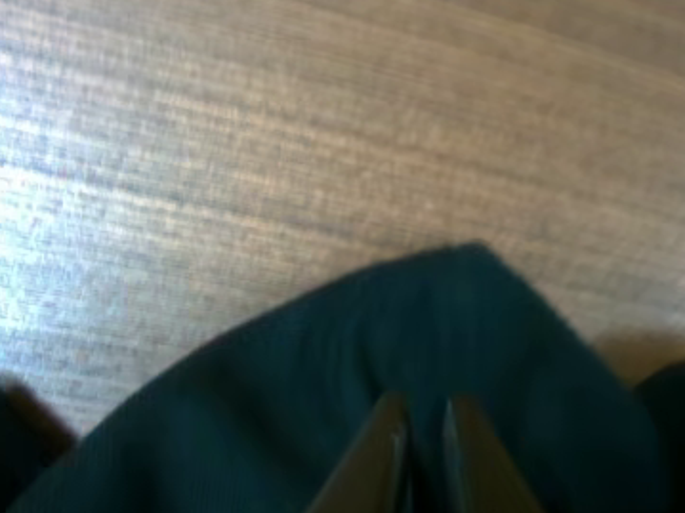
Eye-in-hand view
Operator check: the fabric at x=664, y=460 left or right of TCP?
Right
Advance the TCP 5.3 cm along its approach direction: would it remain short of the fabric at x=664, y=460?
No
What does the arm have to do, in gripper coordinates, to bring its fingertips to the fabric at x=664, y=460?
Right by 5.7 cm; down by 5.1 cm; forward by 3.7 cm
